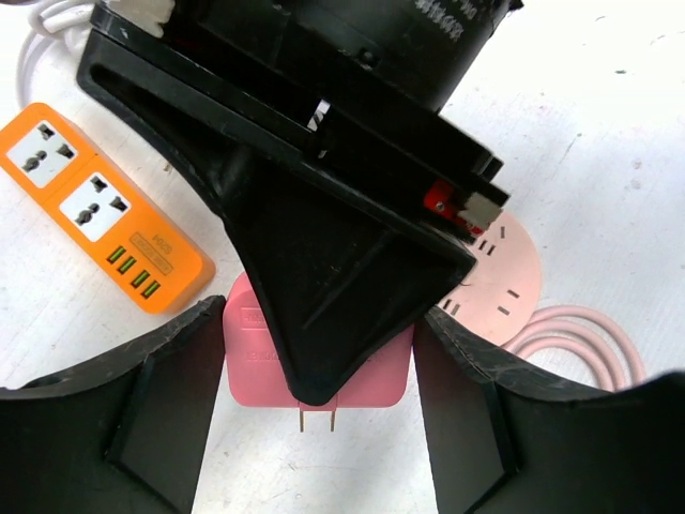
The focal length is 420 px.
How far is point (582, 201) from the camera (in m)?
0.308
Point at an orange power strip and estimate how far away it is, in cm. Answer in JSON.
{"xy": [157, 267], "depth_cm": 26.1}
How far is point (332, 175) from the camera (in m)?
0.094
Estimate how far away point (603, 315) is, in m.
0.297
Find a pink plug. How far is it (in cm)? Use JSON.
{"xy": [258, 384], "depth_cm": 15.0}
